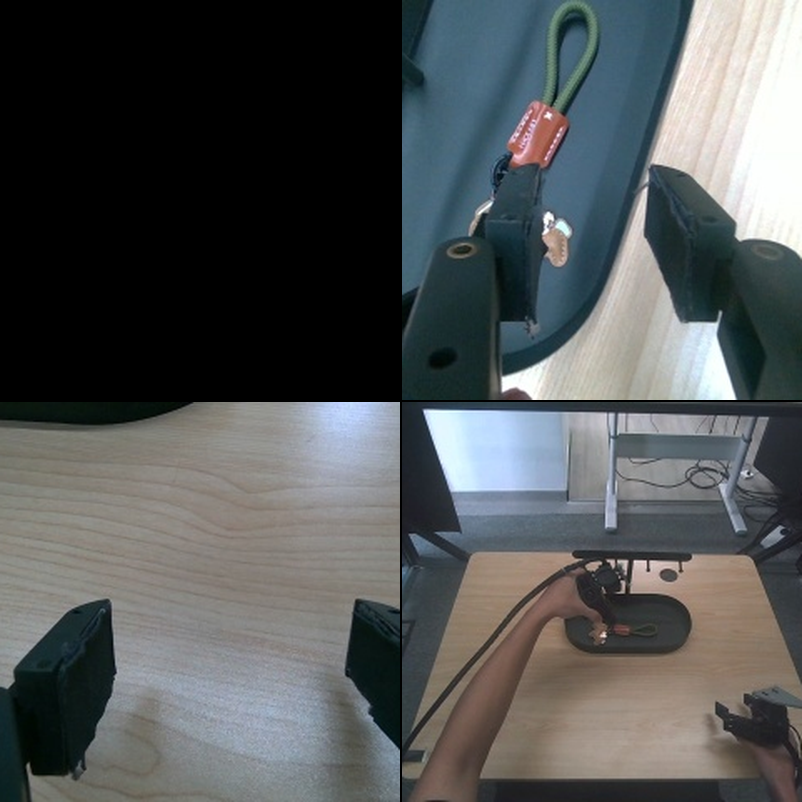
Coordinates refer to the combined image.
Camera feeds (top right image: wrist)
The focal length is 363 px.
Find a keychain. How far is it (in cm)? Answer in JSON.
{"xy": [539, 139], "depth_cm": 20.5}
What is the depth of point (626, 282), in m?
0.211
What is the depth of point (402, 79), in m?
0.207
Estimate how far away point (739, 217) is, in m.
0.213
